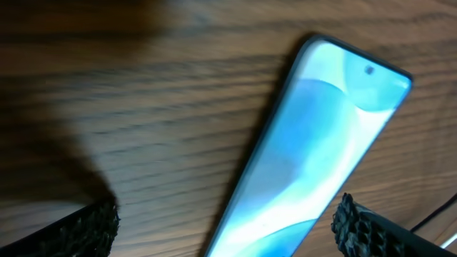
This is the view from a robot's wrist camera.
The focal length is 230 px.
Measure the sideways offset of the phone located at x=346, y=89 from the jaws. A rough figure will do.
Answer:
Right: 0.05 meters.
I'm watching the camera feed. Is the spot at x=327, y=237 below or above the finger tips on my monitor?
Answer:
Below.
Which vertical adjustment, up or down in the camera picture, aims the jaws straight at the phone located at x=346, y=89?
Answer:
Up.
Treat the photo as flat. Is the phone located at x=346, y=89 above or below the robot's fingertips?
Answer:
Above.
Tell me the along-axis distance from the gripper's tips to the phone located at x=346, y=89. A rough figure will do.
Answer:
Approximately 0.03 meters.
